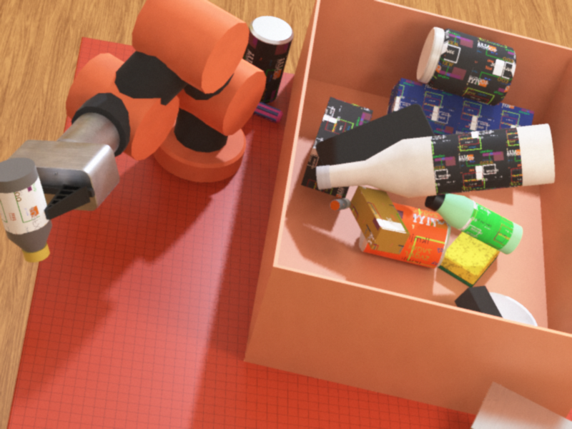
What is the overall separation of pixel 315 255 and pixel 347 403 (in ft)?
0.804

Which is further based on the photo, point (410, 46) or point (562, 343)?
point (410, 46)

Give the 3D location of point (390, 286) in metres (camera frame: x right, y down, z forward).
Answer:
(0.140, 0.096, 1.714)

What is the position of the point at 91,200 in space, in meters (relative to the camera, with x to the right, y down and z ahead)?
(-0.228, -0.016, 1.499)

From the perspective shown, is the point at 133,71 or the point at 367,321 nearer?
the point at 367,321

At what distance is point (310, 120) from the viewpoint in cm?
193.2

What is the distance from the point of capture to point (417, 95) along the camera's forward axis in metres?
1.888

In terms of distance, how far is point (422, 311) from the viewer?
1476 millimetres

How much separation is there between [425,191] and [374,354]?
235mm

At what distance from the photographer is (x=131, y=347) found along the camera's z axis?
5.066ft

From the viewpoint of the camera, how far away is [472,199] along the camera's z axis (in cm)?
188.3

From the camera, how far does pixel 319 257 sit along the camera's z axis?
5.653ft

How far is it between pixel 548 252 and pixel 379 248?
0.318 metres

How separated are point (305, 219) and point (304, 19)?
172.4cm

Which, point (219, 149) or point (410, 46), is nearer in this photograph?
point (219, 149)

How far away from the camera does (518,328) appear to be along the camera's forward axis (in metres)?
1.478

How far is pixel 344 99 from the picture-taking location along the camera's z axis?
78.28 inches
